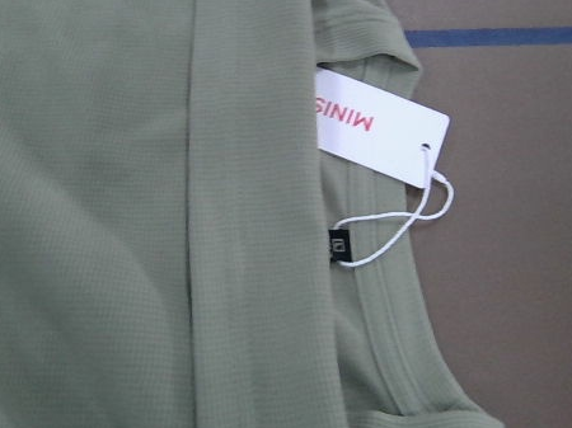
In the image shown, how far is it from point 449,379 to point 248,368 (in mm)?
77

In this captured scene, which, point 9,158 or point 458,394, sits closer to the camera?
point 458,394

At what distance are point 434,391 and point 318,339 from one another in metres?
0.05

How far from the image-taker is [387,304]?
24.2cm

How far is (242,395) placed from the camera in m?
0.23

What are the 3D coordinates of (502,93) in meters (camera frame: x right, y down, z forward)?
(0.104, -0.058, 0.280)

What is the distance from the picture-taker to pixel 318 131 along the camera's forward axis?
0.27m

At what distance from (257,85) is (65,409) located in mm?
155

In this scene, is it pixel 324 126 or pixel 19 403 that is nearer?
pixel 19 403

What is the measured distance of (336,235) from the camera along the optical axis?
0.827ft

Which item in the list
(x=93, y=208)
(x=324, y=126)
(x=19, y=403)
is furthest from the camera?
(x=324, y=126)

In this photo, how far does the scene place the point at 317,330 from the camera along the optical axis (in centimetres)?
23.6

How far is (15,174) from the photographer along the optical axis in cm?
24.8

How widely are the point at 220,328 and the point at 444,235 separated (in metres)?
0.10

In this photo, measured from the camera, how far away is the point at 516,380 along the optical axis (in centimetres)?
24.0

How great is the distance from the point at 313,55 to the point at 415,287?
0.378 ft

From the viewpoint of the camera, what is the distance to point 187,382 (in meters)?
0.23

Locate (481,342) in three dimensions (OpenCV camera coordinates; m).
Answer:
(0.079, 0.052, 0.243)

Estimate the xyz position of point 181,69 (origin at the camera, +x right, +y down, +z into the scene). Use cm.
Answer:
(-4.9, -6.8, 27.1)

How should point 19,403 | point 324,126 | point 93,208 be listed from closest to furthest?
1. point 19,403
2. point 93,208
3. point 324,126

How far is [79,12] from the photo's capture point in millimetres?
275

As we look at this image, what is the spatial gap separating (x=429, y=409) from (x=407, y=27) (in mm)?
178
